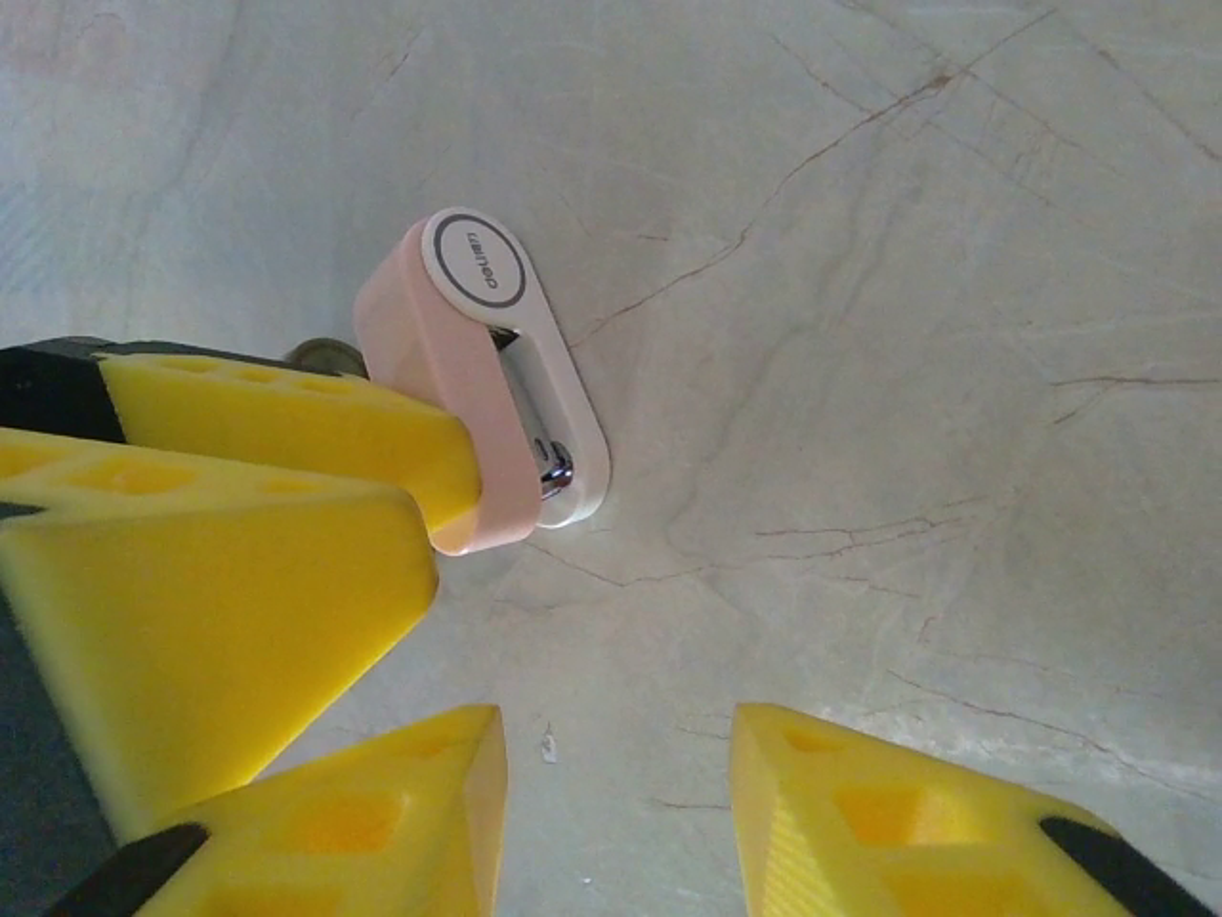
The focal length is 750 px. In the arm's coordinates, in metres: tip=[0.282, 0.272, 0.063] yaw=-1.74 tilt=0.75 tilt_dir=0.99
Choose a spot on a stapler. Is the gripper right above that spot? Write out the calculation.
Stapler: at (455, 325)
Where the gripper would land: (807, 618)
Error right in the picture ≈ -0.062 m
Error up in the picture ≈ 0.051 m
Picture right, in the arm's axes = (cos(yaw), sin(yaw)) = (cos(-1.74), sin(-1.74)) = (-0.168, -0.986)
Picture up, in the arm's axes = (-sin(yaw), cos(yaw)) = (0.986, -0.168)
Move = error right * picture right + error up * picture up = -0.062 * (-0.168, -0.986) + 0.051 * (0.986, -0.168) = (0.061, 0.053) m
Goal = tip + move = (0.282, 0.272) + (0.061, 0.053) = (0.343, 0.325) m
Length of the move = sqrt(0.061^2 + 0.053^2) = 0.081 m
Lined up (within 0.02 m)? 0.081 >= 0.02, so no
